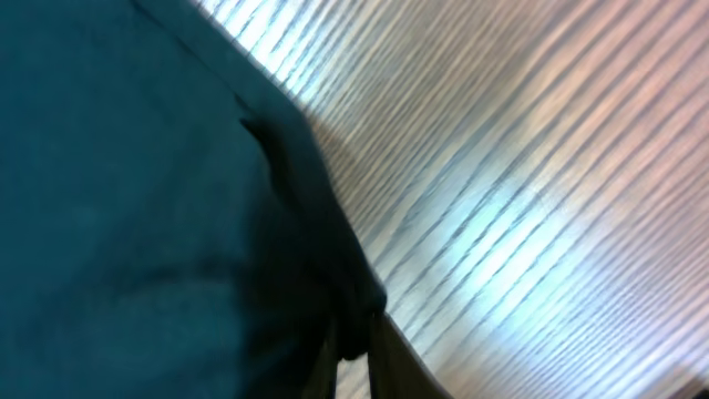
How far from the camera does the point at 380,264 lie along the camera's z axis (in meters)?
0.175

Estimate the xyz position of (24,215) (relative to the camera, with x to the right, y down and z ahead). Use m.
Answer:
(-0.151, 0.008, 0.165)

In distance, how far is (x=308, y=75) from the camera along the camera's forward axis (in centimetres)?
14.9

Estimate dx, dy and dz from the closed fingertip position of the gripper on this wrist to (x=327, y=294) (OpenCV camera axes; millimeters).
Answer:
(-12, 13, 83)

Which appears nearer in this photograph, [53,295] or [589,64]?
[589,64]

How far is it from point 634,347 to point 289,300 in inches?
7.23

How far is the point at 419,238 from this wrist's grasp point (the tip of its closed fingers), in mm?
84

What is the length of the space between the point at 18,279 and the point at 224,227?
10.8 centimetres

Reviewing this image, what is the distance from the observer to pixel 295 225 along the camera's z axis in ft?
0.551

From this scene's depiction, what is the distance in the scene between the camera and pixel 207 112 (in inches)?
6.01

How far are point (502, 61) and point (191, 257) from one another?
6.45 inches

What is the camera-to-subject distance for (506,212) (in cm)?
16.7

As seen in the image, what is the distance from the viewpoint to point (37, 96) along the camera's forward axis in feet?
0.492

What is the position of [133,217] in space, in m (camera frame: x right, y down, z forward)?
(-0.101, 0.009, 0.165)

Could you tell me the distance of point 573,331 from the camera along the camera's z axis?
0.612 ft

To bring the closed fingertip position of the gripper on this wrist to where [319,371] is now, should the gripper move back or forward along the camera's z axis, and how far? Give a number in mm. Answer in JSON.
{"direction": "back", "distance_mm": 32}

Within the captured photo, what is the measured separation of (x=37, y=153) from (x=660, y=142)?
276 millimetres

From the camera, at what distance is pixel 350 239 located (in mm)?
171

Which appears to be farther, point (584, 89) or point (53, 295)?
point (53, 295)

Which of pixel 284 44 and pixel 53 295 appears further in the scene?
pixel 53 295

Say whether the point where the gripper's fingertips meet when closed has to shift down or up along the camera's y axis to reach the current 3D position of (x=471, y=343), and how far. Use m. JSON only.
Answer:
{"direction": "down", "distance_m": 0.041}

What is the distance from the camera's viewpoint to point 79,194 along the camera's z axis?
0.533 feet

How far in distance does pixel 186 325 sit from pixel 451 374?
143mm

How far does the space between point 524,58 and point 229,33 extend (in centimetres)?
12.1

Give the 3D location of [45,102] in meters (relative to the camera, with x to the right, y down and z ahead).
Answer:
(-0.129, -0.040, 0.151)
